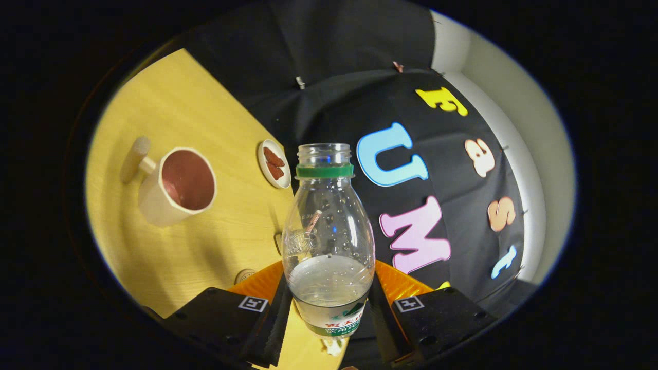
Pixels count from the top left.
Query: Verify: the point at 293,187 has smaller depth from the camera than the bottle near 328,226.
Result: nope
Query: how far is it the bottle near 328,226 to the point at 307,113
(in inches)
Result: ~38.3 in
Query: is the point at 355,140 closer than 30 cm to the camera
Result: nope
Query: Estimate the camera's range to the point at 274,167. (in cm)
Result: The camera is 61.2 cm from the point at 274,167.
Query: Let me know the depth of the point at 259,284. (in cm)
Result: It's about 9.0 cm away.
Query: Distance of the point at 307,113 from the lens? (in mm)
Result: The point at 307,113 sits about 882 mm away.
